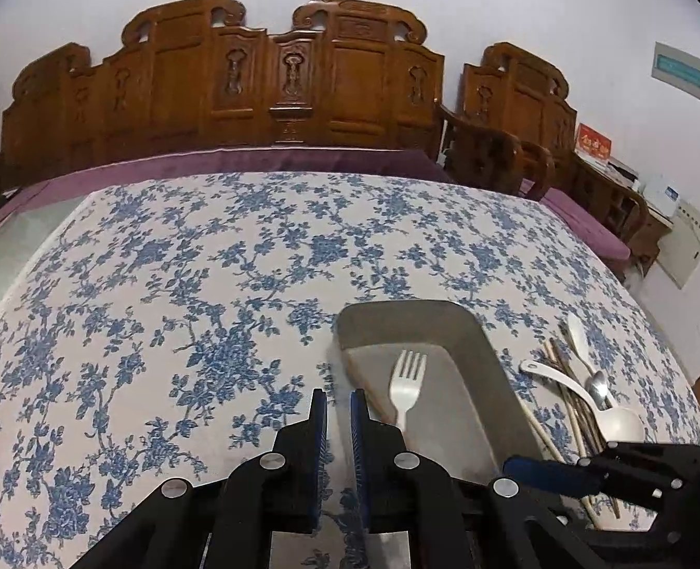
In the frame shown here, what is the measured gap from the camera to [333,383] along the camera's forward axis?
0.824ft

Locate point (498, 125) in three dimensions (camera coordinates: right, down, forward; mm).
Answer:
(674, -740, 1219)

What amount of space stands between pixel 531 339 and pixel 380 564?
0.285m

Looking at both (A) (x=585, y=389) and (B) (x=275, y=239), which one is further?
(B) (x=275, y=239)

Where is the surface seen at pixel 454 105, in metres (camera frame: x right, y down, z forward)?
(0.466, -0.808, 1.212)

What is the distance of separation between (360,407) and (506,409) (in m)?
0.162

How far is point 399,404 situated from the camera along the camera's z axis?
0.776 feet

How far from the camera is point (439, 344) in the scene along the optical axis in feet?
0.954

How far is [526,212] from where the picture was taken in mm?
640

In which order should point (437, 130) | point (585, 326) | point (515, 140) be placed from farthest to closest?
point (437, 130) > point (515, 140) > point (585, 326)

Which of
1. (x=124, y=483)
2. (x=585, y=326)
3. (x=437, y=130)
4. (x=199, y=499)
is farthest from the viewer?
(x=437, y=130)

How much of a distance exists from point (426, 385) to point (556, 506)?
6.35 inches

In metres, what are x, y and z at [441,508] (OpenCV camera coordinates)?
(0.021, 0.049, 0.056)

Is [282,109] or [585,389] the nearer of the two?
[585,389]

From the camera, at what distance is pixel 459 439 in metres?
0.221

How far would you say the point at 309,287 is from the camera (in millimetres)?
338

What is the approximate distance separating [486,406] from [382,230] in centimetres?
29.0

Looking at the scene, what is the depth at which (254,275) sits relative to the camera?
0.343 metres

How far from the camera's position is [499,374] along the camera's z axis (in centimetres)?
21.9

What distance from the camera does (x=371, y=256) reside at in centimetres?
39.9

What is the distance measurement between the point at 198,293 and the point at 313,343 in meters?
0.137

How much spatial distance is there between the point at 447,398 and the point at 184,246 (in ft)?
1.156

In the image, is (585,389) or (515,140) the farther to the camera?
(515,140)
